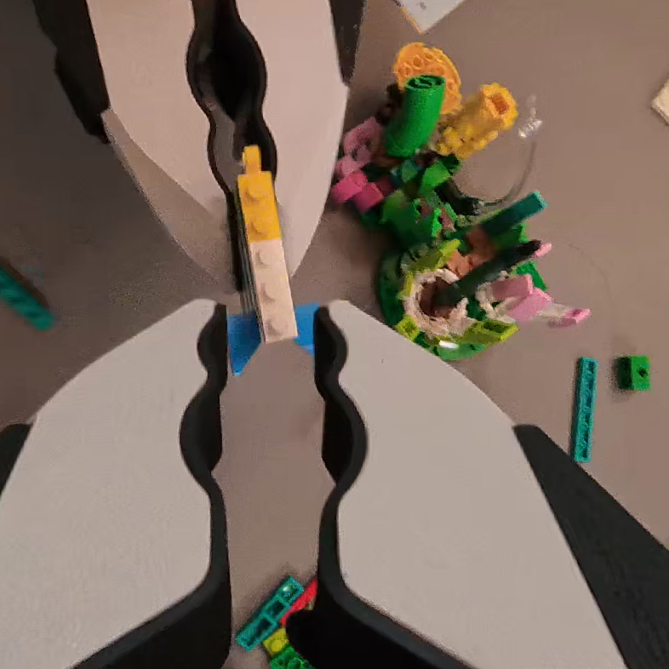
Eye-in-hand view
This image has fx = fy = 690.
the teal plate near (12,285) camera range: 0.25 metres
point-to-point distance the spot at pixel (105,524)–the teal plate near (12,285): 0.21 metres
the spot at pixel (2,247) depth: 0.26 metres
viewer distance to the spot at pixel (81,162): 0.27 metres
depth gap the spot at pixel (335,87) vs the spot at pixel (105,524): 0.11 metres
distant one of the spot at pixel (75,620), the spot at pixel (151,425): the spot at pixel (151,425)
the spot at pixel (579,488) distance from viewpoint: 0.09 metres
